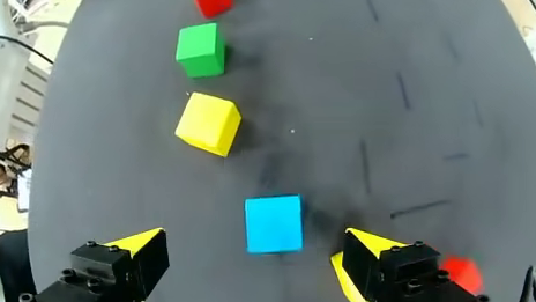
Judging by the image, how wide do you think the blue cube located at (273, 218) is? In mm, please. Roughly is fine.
29 mm
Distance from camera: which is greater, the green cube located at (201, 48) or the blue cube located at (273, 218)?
The green cube
